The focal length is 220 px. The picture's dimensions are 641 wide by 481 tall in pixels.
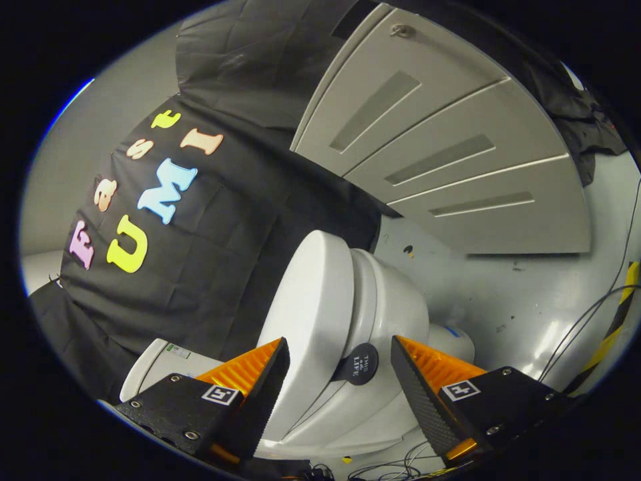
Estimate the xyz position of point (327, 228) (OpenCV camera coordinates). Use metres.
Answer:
(0.034, -0.071, 1.093)

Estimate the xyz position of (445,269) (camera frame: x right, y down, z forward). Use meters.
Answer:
(0.358, 0.095, 0.555)

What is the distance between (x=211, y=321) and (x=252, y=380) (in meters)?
0.972

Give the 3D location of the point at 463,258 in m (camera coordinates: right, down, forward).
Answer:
(0.392, 0.053, 0.512)

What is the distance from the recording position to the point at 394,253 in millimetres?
837

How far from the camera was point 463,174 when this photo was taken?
0.718 feet

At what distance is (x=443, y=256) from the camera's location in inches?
23.03

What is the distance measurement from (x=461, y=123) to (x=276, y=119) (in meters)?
0.952

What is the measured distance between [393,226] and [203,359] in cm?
92.7

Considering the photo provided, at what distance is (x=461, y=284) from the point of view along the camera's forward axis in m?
0.476

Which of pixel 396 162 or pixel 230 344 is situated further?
pixel 230 344

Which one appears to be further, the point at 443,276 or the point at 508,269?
the point at 443,276

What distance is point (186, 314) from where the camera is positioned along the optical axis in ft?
2.730

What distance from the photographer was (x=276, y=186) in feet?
3.478

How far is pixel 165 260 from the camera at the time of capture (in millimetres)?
854

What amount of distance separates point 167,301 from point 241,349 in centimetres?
44.2

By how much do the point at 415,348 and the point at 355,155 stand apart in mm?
302

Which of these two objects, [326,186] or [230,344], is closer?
[230,344]

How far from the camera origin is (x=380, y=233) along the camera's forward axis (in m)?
1.028

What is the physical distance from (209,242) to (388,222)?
0.854 meters

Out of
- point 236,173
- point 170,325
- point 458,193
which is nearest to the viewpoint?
point 458,193

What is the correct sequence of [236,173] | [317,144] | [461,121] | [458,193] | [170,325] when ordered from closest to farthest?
[461,121]
[458,193]
[317,144]
[170,325]
[236,173]

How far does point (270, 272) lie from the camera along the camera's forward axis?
38.58 inches
